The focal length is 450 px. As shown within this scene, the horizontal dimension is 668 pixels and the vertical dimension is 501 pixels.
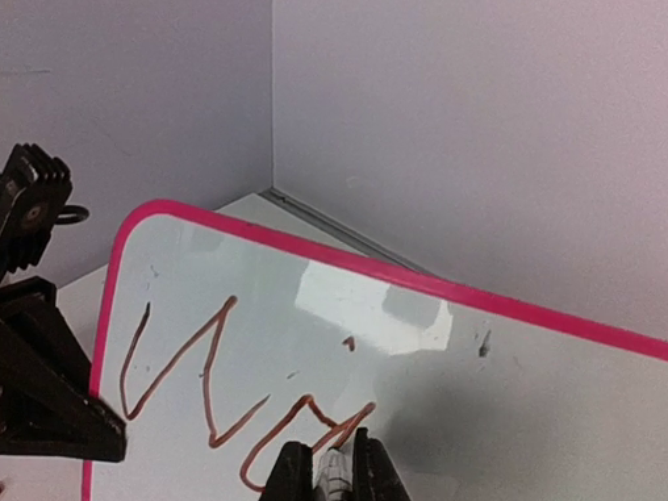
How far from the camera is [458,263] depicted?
0.553 metres

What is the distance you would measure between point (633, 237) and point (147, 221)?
1.400 feet

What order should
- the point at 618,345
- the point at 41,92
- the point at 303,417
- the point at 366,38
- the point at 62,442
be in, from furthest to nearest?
the point at 366,38 → the point at 41,92 → the point at 62,442 → the point at 303,417 → the point at 618,345

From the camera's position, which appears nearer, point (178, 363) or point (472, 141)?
point (178, 363)

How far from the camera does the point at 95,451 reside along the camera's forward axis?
16.6 cm

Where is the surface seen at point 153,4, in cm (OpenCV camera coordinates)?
(-21.1, -28.4, 44.5)

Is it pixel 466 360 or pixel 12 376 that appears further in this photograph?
pixel 12 376

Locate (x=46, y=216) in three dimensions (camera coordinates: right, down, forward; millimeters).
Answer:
(-125, -14, 170)

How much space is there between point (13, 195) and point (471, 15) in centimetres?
42.6

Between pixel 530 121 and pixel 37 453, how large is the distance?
0.472 metres

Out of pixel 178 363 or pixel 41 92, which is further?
pixel 41 92

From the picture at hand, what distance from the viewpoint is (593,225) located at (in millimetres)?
408

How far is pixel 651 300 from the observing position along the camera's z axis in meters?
0.389

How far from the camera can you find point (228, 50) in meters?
0.558

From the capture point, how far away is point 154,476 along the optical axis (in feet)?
0.537

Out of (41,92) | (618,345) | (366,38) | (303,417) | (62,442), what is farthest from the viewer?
(366,38)

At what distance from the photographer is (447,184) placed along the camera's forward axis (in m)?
0.515

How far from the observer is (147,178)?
553 mm

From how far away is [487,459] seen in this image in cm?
12.6

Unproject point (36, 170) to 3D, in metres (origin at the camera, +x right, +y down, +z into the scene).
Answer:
(-0.116, -0.030, 0.149)

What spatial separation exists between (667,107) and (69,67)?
0.594 meters

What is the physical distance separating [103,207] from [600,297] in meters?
0.595

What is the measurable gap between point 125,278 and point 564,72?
399mm
